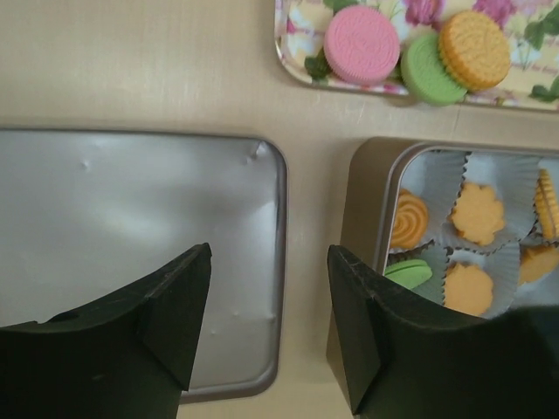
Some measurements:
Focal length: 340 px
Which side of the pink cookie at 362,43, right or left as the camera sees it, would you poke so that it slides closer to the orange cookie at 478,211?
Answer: Left.
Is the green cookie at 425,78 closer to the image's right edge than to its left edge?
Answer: Yes.
